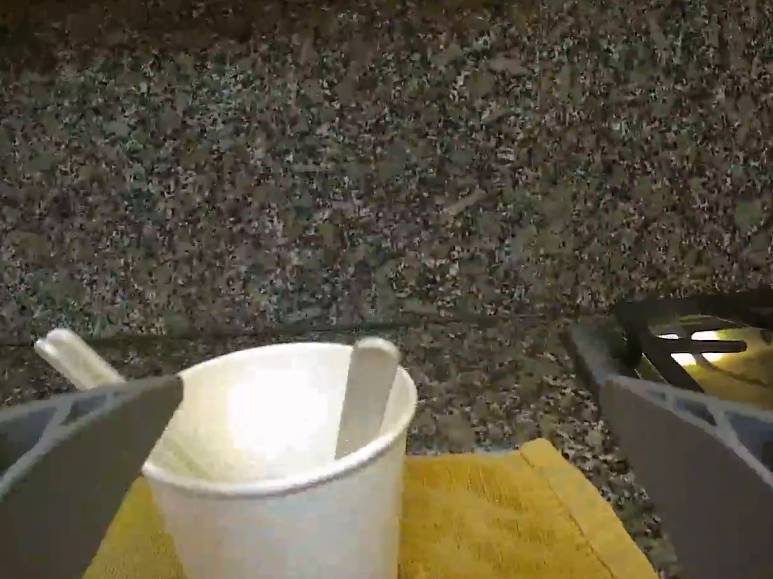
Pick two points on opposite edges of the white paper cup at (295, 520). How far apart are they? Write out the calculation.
Physical span ≈ 7.2 cm
Edges: (180, 566), (403, 479)
Span in pixels = √((403 − 180)² + (566 − 479)²) = 239 px
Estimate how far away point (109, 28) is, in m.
0.49
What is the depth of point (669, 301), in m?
0.47
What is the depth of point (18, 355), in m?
0.51
